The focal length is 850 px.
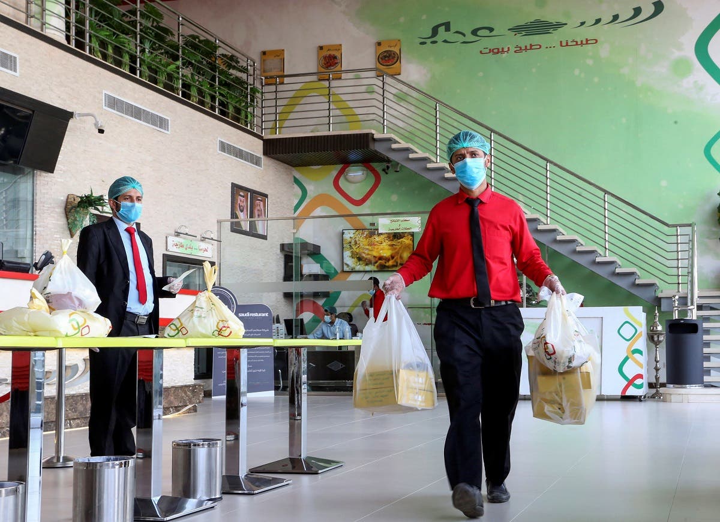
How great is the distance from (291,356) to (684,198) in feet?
30.7

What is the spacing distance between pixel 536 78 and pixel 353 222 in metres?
4.32

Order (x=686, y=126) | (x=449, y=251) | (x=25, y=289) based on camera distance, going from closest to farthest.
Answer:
(x=449, y=251), (x=25, y=289), (x=686, y=126)

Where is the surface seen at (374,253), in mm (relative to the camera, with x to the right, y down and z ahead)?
(173, -89, 10422)

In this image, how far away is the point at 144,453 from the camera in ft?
10.7

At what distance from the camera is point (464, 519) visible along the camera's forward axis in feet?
10.4

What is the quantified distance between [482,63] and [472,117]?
0.90 m

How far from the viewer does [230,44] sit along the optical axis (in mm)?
13930

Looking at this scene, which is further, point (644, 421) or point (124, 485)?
point (644, 421)

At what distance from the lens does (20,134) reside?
7895mm

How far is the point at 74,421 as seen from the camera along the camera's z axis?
6.73 m

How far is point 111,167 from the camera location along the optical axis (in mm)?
9289

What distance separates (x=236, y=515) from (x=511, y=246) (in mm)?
1555

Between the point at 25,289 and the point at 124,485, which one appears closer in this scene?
the point at 124,485

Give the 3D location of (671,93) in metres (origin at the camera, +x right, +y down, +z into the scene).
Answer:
(4.55, -2.45, 12.37)

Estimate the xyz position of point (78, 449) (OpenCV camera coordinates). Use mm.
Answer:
(-1798, 1207, 5410)

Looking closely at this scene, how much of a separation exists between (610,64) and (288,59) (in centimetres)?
506

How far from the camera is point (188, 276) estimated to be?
35.9 feet

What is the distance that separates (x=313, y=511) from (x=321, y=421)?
3979 mm

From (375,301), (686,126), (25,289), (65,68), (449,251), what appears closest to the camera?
(449,251)

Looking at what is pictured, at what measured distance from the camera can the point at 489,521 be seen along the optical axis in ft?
10.3

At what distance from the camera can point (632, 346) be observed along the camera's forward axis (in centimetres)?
956
